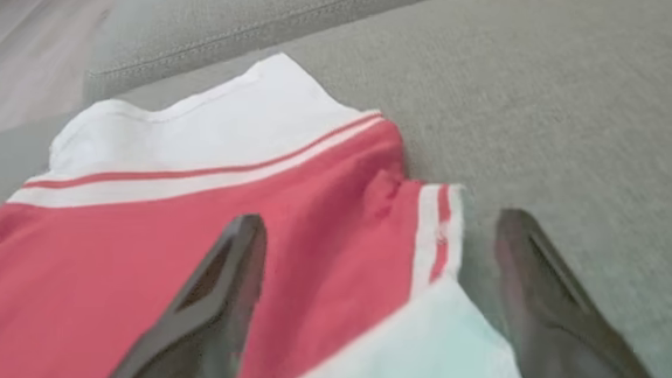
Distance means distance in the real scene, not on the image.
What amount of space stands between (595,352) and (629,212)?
103 mm

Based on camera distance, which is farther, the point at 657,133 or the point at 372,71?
the point at 372,71

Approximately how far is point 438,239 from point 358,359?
1.68 inches

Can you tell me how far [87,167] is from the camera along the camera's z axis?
253mm

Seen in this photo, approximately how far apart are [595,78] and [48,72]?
1704mm

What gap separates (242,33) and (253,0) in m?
0.034

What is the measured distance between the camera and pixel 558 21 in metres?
0.262

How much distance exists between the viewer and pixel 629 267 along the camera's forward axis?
149 mm

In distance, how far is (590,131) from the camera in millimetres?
193

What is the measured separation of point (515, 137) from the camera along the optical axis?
0.202 m

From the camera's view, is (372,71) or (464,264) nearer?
(464,264)

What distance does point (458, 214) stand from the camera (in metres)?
0.164

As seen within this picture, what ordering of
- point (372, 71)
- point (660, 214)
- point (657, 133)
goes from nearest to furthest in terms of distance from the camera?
point (660, 214), point (657, 133), point (372, 71)

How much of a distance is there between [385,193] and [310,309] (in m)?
0.046

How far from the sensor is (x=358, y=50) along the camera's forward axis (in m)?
0.303

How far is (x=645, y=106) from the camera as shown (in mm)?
194

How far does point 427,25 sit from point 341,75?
61 millimetres

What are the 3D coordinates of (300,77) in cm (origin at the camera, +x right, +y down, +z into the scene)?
(-1.6, -5.2, 27.1)

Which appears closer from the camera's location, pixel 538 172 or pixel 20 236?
pixel 538 172

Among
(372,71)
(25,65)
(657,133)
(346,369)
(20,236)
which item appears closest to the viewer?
(346,369)

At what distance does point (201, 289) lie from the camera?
0.092 m

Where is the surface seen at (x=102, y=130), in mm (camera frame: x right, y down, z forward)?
(-107, -27, 271)

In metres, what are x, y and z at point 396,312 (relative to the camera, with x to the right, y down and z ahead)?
(0.016, 0.032, 0.147)
